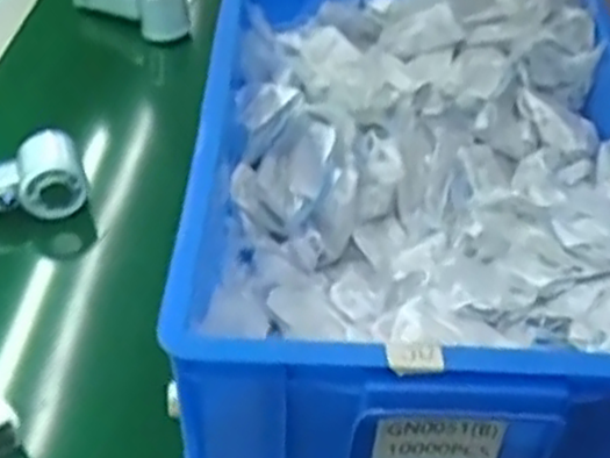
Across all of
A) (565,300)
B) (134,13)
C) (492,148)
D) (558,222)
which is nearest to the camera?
(565,300)

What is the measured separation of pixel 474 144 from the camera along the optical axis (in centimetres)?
70.0

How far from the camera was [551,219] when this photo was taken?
0.65 metres

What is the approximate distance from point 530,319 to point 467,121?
201 mm

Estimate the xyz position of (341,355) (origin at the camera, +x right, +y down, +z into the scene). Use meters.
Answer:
(0.019, 0.068, 0.471)

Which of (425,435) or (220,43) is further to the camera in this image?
(220,43)

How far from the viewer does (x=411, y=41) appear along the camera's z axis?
0.73 metres

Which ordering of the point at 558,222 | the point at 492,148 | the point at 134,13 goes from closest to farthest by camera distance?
the point at 558,222, the point at 492,148, the point at 134,13

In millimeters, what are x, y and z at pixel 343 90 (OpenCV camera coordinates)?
(30, -110, 683)

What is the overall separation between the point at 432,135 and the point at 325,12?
0.469 ft

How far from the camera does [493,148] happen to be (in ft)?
2.32

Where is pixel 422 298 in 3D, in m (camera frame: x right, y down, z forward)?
(0.082, 0.048, 0.608)

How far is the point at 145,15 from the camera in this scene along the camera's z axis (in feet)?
3.23

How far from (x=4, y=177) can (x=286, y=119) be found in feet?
0.86

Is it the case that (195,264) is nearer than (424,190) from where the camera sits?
Yes

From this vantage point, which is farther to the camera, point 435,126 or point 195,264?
point 435,126

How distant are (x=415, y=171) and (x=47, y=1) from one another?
584 mm

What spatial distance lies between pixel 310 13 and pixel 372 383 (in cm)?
42.2

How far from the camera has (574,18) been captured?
0.74m

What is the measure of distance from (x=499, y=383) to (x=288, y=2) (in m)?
0.45

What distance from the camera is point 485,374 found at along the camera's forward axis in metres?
0.47

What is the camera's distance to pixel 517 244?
61.5cm

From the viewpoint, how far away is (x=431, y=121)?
702mm
